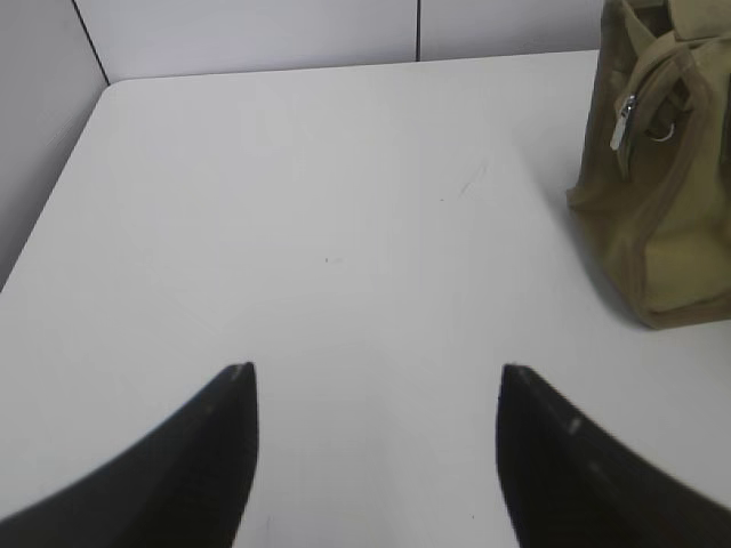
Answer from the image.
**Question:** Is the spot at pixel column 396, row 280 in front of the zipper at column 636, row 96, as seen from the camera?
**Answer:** No

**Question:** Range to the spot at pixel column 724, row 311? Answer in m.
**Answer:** 0.415 meters

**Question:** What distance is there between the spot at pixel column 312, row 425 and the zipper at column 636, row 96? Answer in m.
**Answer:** 0.304 meters

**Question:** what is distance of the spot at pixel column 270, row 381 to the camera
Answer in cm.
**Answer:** 41.0 centimeters

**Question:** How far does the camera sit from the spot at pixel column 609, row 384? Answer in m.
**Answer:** 0.389 meters

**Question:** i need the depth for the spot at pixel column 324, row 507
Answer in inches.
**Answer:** 13.6 inches

